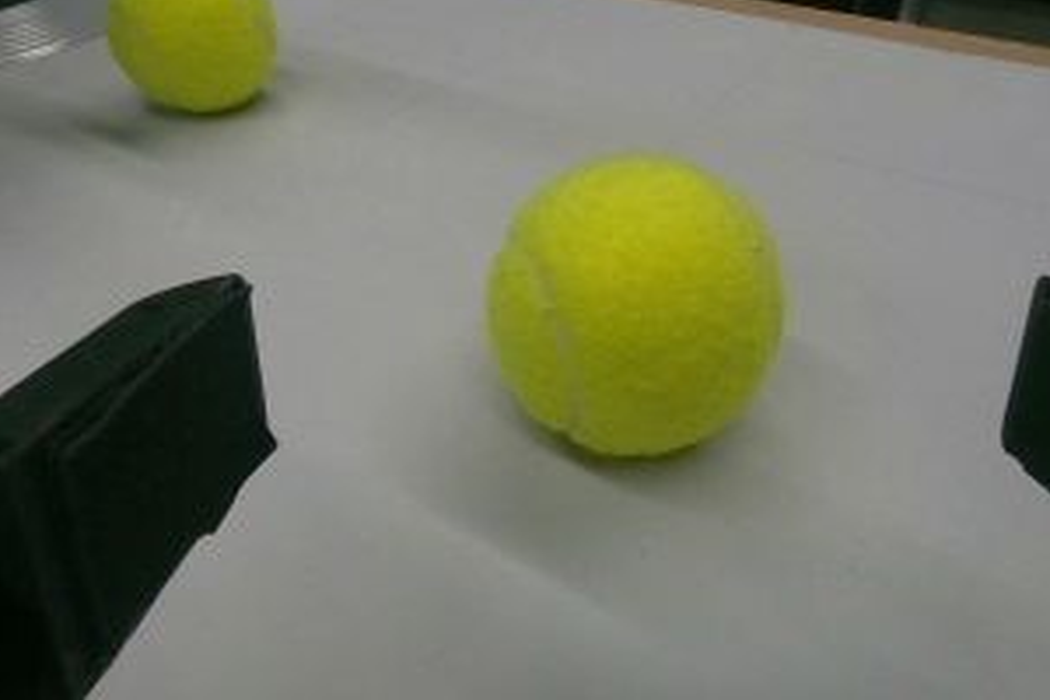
Question: In the real world, how wide is the tennis ball @ (635, 274) in m?
Answer: 0.061 m

Question: Camera distance of the tennis ball @ (635, 274) in m?
Answer: 0.141 m

